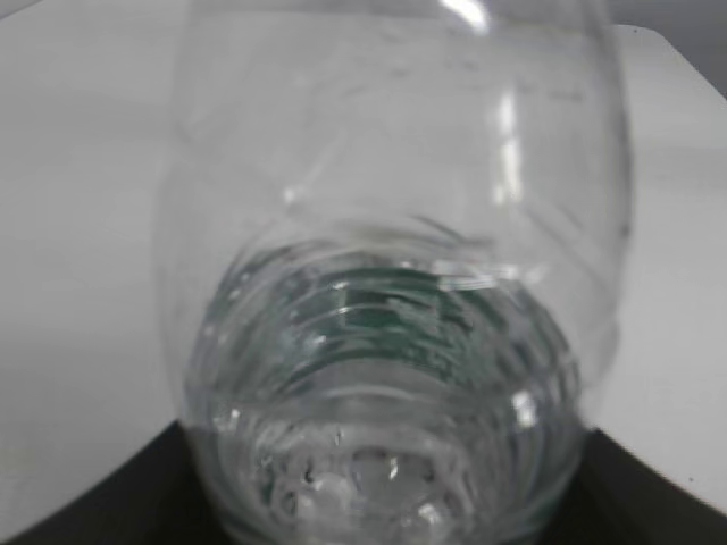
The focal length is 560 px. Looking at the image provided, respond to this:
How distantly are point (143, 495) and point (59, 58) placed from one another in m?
0.399

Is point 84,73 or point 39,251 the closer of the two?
point 39,251

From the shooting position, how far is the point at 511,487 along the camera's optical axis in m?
0.114

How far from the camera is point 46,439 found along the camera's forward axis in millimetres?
165

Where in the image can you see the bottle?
(386, 308)

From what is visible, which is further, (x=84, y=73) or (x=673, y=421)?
(x=84, y=73)

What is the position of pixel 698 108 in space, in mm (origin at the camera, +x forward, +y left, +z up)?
(386, -229, 99)

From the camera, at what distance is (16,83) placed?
355 millimetres

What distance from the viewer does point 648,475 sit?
0.081 meters

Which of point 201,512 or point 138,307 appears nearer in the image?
point 201,512

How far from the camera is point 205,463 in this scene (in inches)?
3.59

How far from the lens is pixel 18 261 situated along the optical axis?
0.225 metres

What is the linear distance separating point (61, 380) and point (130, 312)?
36mm

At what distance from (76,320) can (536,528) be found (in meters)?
0.172

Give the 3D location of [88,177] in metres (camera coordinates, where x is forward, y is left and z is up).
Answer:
(0.279, 0.137, 0.038)

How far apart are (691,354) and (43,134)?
330 mm

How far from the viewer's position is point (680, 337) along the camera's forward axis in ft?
0.716

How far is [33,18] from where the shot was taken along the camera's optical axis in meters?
0.448
